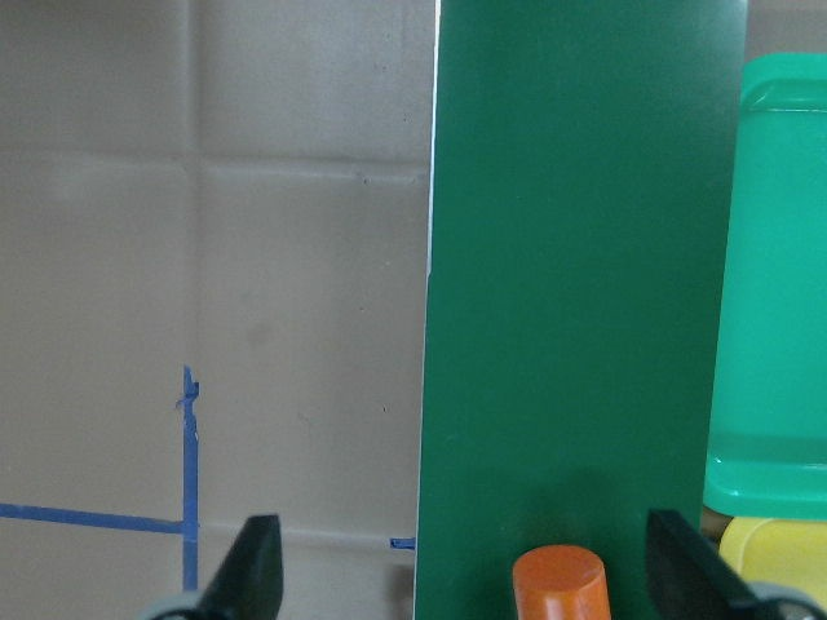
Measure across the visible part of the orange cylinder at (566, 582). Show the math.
Real span ≈ 4.4 cm
Endpoints: (513, 582), (605, 582)
Apparent span = 605 - 513 = 92 px
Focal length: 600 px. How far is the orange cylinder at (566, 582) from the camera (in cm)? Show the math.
Distance = focal length · real span / apparent span = 600 · 4.4 / 92 = 28.7 cm
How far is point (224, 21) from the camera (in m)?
0.370
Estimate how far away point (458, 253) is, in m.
0.302
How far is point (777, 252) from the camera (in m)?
0.361
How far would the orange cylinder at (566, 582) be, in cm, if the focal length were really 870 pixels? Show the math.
Distance = focal length · real span / apparent span = 870 · 4.4 / 92 = 41.6 cm
